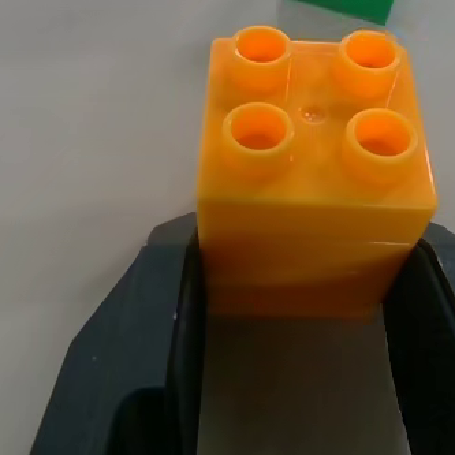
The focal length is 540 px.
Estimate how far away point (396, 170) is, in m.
0.071
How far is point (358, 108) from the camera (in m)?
0.082
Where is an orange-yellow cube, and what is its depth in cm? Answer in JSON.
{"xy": [316, 194], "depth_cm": 7.3}
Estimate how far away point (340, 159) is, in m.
0.076
